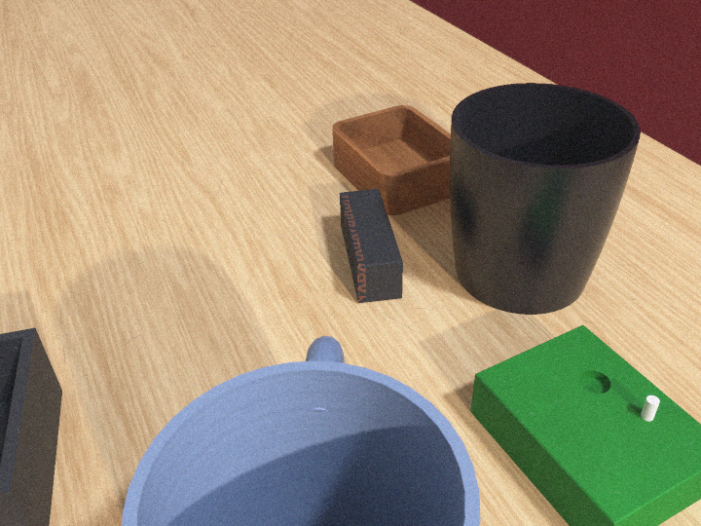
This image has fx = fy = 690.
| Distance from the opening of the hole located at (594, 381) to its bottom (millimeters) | 4 |
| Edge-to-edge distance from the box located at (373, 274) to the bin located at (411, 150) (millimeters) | 10 |
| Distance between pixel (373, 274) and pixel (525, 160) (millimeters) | 99 |
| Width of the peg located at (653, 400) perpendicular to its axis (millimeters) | 4 |
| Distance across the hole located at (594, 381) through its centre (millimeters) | 12 |
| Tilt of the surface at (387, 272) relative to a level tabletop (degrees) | 90 |
